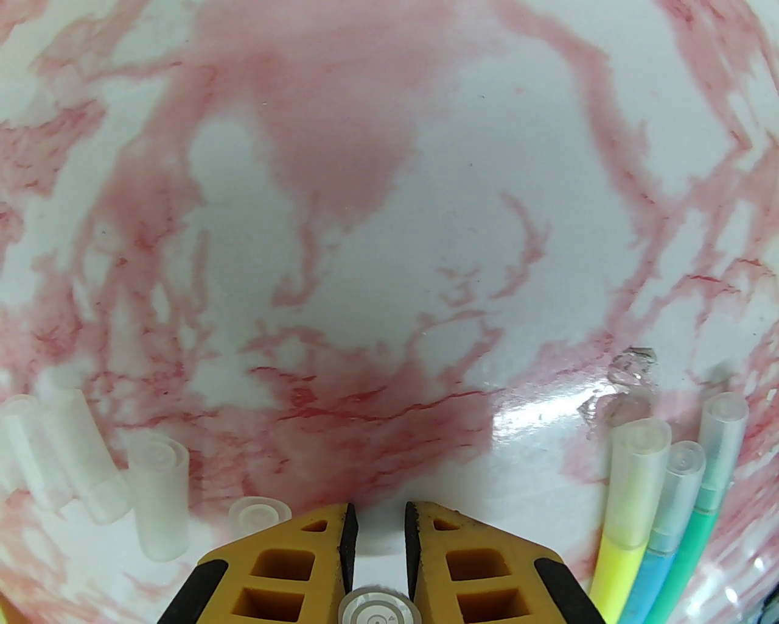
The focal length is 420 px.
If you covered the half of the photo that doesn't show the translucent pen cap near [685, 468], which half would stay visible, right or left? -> right
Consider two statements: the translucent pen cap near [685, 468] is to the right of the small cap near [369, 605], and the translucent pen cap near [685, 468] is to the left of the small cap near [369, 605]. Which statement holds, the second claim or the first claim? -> the first claim
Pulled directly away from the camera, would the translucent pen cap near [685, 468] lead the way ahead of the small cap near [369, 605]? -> yes
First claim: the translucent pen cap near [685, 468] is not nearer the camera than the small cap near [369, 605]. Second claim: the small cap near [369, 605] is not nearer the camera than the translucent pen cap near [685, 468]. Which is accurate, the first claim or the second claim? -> the first claim
